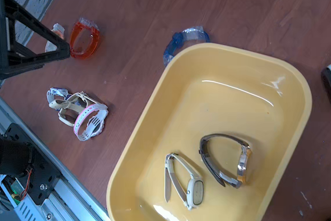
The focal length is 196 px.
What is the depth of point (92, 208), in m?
0.326
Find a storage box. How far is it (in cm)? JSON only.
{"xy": [299, 121], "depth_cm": 19.0}
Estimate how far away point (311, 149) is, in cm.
23.5
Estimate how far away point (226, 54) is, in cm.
23.6
